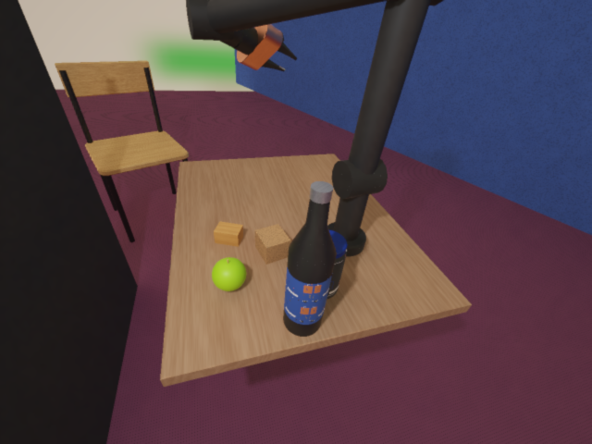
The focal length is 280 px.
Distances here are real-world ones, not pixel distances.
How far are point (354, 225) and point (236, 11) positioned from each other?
513 mm

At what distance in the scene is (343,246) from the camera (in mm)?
526

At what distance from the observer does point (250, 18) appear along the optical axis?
0.551m

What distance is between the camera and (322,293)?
0.454 meters

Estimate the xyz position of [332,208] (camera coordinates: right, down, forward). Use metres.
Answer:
(0.114, -0.042, 0.868)

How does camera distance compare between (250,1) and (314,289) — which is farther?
(250,1)

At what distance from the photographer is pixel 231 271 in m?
0.555

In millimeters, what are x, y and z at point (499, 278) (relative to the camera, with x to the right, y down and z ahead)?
(1166, 325, 1587)

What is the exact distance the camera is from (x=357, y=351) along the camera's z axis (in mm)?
1184

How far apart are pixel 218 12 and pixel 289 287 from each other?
0.577 metres

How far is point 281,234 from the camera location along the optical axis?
666 mm

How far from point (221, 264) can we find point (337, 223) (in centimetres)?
29.3

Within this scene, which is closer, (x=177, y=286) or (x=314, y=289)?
(x=314, y=289)

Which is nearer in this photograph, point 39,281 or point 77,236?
point 39,281

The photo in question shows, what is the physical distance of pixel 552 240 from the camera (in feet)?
6.309

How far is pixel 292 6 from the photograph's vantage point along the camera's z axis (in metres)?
0.492

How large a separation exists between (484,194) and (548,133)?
589mm

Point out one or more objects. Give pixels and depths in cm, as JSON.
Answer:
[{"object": "bottle", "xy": [310, 265], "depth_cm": 40.6}, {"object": "box", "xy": [272, 243], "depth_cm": 63.7}, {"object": "block", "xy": [228, 233], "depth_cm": 68.0}]
